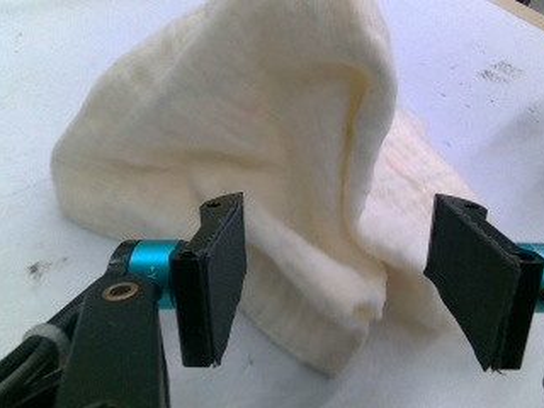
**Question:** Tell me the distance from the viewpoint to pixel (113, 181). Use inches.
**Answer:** 5.4 in

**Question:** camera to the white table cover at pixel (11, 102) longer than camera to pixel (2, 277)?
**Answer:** yes

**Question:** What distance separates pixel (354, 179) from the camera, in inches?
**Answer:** 4.0 in

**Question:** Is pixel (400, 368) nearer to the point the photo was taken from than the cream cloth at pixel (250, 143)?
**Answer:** no

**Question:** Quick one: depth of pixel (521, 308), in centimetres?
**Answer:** 6.7 cm

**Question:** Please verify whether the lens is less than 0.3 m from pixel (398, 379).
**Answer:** yes

